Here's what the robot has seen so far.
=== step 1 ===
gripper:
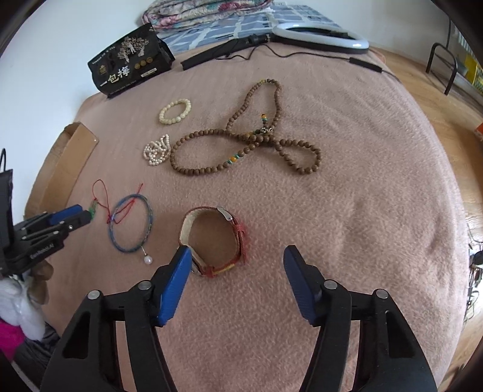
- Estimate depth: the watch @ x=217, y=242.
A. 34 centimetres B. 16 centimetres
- B
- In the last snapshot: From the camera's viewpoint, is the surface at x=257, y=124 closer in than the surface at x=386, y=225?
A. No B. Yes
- A
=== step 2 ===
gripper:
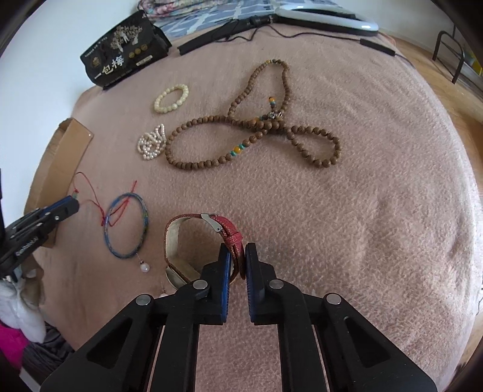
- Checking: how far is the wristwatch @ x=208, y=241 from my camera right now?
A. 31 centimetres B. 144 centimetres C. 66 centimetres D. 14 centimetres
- D
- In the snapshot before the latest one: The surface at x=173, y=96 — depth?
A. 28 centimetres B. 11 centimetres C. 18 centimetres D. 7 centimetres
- A
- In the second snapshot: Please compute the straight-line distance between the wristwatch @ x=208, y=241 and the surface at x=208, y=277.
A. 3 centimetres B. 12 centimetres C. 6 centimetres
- C
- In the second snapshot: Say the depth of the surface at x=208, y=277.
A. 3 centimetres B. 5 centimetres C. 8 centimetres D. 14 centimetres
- C
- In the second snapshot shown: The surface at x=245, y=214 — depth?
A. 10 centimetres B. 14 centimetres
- B
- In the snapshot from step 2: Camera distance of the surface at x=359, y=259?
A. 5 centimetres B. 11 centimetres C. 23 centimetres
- B
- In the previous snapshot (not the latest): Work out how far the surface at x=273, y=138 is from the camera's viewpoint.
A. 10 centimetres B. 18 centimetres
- B
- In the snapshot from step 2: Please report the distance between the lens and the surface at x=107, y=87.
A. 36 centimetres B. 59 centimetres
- A
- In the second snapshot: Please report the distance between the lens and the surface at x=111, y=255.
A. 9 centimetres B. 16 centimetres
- B
